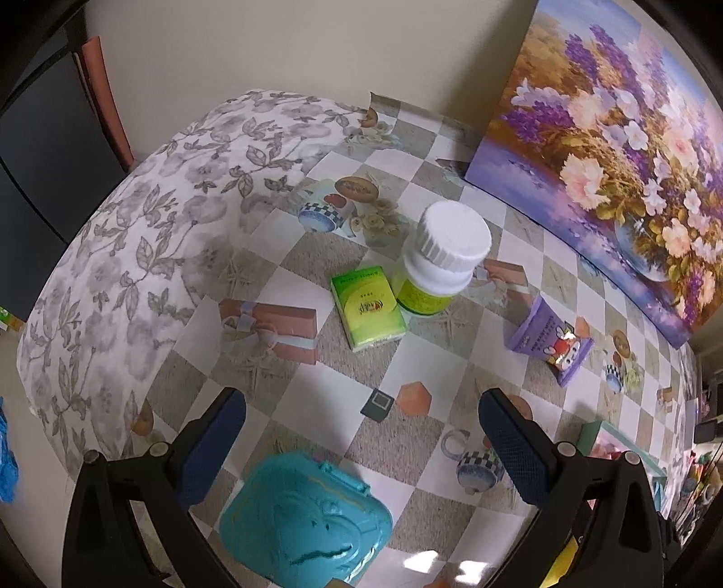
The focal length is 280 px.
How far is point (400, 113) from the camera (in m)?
0.337
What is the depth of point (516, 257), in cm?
29.1
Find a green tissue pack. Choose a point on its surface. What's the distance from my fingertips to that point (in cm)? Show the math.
Where the fingertips would meet: pixel (359, 382), depth ≈ 13.1 cm
Green tissue pack: pixel (373, 319), depth ≈ 22.0 cm
Ahead = object depth - fingertip depth = 22.0 - 13.1 = 8.9 cm
Right of the fingertips ≈ 1.0 cm
Down from the fingertips ≈ -2.8 cm
Total distance = √(ahead² + right² + down²) = √(8.9² + 1.0² + (-2.8)²) = 9.4 cm
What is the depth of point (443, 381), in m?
0.229
